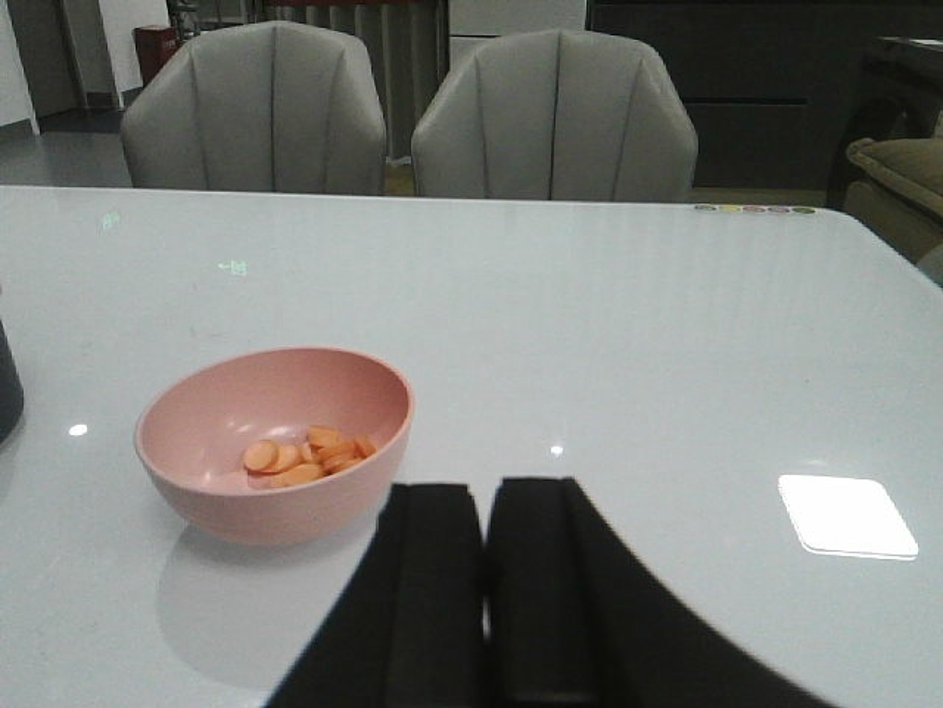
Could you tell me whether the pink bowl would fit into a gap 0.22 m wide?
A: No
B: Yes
B: Yes
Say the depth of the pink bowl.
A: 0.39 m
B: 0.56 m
A: 0.39 m
